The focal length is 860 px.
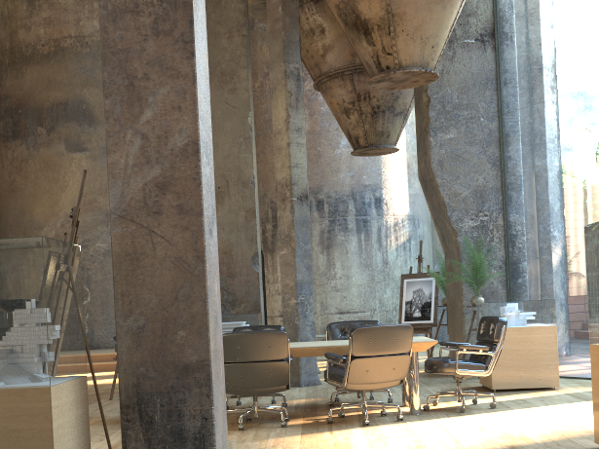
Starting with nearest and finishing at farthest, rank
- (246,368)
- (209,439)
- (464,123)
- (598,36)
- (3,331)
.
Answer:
(209,439) < (246,368) < (464,123) < (598,36) < (3,331)

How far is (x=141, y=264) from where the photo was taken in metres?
5.47

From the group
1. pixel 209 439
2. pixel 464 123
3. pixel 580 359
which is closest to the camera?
pixel 209 439

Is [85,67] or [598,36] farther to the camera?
[85,67]

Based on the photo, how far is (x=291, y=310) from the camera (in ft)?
37.8

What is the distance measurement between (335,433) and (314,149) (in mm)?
12470

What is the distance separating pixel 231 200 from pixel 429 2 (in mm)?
4122

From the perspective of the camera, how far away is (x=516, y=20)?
4722cm

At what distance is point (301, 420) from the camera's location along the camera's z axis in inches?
316

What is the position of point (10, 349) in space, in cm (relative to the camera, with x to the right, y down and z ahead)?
(-971, 416, 2784)

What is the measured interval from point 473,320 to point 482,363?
298cm

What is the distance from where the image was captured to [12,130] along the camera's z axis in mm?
19739

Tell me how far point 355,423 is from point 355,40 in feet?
15.4

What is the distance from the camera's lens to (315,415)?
27.4ft

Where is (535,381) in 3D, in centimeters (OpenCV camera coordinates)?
(263, 176, 972)

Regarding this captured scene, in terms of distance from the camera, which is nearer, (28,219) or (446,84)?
(446,84)

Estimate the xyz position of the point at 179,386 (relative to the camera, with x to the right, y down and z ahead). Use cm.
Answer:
(-77, 104, 539)

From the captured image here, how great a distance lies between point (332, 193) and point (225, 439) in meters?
13.3

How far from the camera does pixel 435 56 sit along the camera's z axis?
33.5 ft

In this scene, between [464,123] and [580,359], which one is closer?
[464,123]

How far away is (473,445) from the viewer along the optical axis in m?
6.28

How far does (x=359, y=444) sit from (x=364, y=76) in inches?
350

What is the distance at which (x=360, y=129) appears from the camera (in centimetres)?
1473
